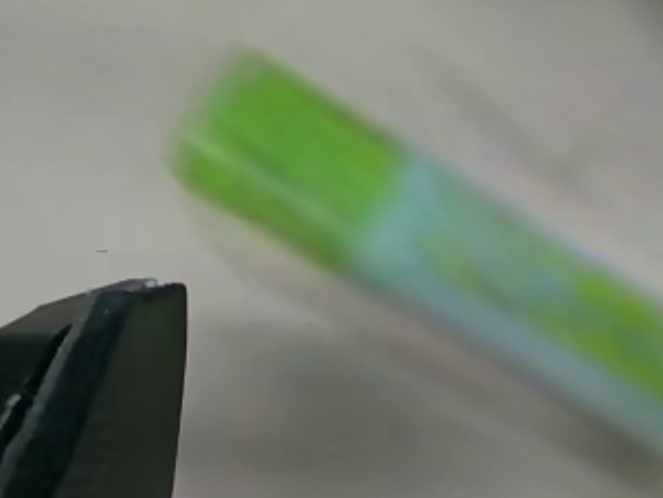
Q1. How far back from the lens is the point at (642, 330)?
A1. It's 155 millimetres away.

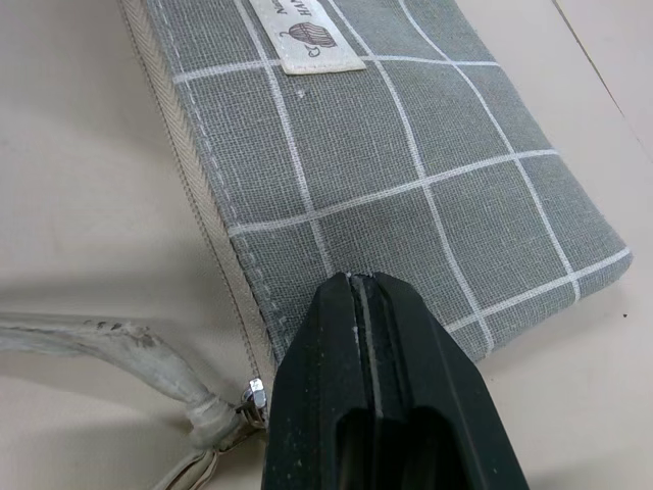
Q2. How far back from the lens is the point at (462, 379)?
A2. It's 63 millimetres away.

